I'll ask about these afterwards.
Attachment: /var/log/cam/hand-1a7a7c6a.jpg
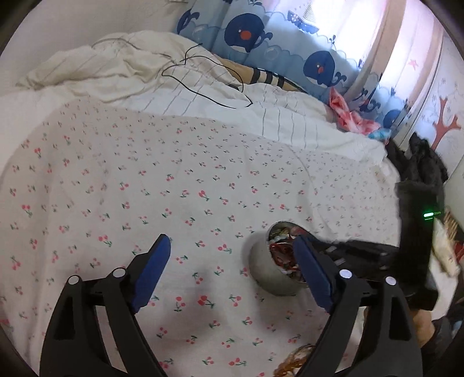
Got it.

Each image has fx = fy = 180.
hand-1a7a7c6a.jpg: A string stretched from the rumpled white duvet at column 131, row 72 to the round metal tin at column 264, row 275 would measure 66.8 centimetres.
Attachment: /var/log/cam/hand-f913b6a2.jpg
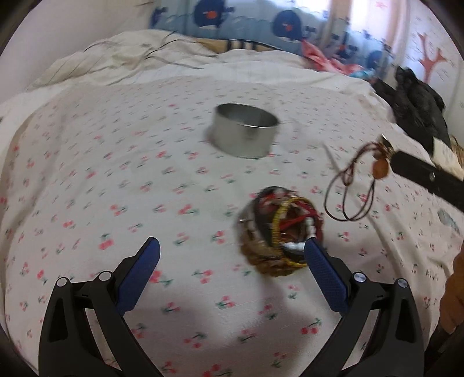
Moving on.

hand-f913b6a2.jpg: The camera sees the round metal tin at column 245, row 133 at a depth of 22.1 centimetres.
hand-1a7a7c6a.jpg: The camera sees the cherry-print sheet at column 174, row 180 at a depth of 27.1 centimetres.
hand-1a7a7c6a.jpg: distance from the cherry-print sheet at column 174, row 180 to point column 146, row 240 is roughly 10.9 centimetres
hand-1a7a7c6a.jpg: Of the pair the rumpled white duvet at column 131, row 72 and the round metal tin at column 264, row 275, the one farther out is the rumpled white duvet.
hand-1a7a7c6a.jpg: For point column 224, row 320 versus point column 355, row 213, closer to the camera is point column 224, row 320.
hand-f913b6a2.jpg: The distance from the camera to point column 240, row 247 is 16.0 centimetres.
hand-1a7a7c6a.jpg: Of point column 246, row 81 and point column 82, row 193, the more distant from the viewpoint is point column 246, row 81.
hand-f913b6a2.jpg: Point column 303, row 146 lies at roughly 27.3 centimetres from the camera.
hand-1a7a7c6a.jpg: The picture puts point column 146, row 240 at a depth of 19.4 centimetres.
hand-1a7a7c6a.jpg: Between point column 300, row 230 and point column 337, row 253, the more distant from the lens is point column 300, row 230.
